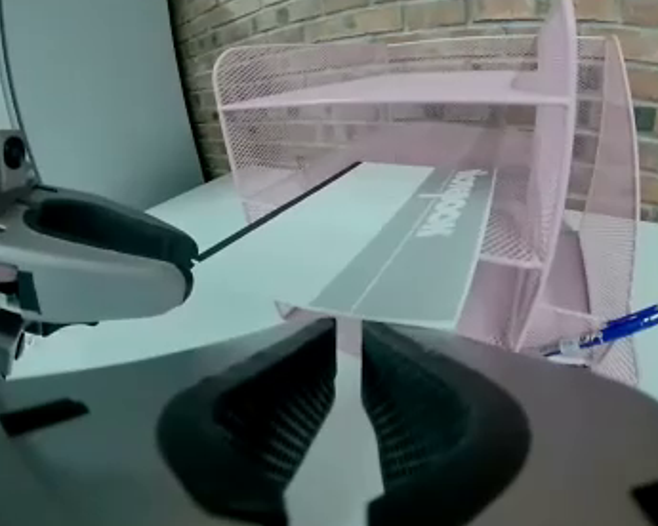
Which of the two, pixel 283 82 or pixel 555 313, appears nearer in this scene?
pixel 555 313

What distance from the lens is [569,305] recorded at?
0.885ft

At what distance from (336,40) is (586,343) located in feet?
2.052

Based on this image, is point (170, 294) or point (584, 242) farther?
point (584, 242)

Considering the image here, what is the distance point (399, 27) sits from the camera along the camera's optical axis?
393mm

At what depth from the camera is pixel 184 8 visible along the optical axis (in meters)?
0.639

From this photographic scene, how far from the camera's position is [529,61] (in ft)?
1.036

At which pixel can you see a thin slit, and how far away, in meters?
(351, 364), 0.288 meters

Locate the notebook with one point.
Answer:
(399, 231)

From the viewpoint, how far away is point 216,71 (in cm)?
17.7

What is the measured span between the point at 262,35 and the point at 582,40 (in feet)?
2.248

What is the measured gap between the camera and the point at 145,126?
0.715 metres

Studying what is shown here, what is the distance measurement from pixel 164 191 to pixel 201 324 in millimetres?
671

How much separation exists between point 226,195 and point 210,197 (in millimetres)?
41

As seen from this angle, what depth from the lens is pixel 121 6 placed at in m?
0.495

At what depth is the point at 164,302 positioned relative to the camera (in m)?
0.127

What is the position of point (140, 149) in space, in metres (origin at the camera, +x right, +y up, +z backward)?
(-0.570, 0.304, -0.731)

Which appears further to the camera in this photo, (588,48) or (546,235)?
(588,48)

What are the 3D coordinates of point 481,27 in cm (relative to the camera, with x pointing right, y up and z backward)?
(25.0, 36.6, -32.3)
